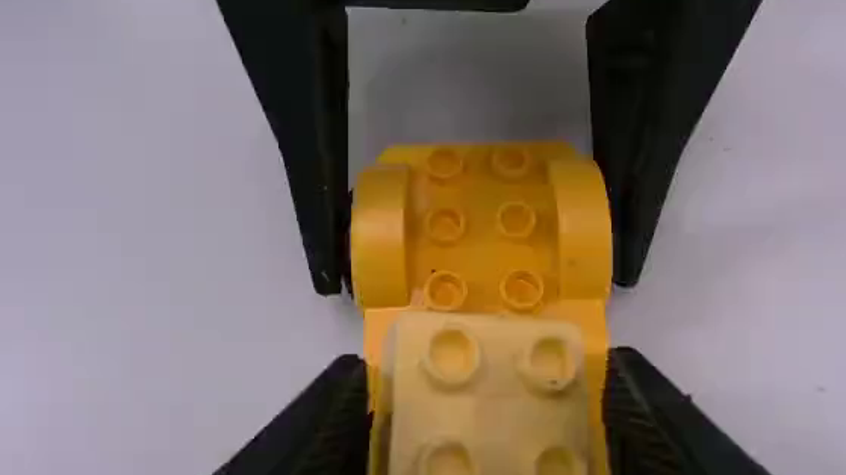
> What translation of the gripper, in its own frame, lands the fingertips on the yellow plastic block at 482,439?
0.1 inches left, 0.1 inches down and 0.3 inches back.
